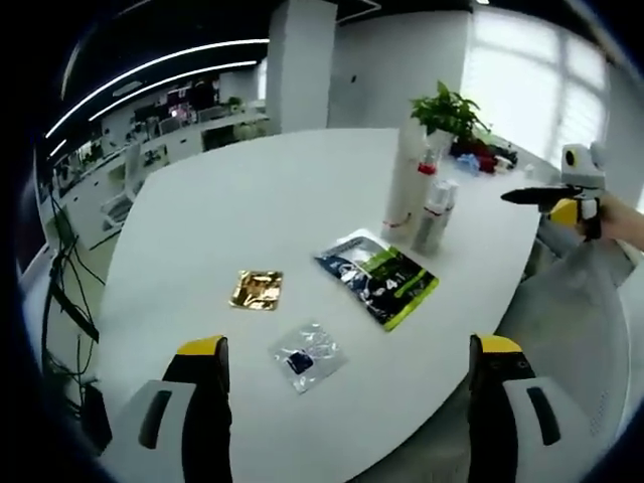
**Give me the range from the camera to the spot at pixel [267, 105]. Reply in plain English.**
Seen from the camera, the spot at pixel [267, 105] lies at a depth of 235.3 cm.

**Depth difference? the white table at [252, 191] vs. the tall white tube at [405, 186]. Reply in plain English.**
The offset in depth of the white table at [252, 191] relative to the tall white tube at [405, 186] is 17.8 cm.

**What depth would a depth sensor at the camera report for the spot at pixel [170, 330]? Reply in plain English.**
The z-distance from the camera to the spot at pixel [170, 330] is 19.4 cm.

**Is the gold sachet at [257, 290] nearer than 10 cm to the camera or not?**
no

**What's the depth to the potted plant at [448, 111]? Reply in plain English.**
The potted plant at [448, 111] has a depth from the camera of 78.8 cm.

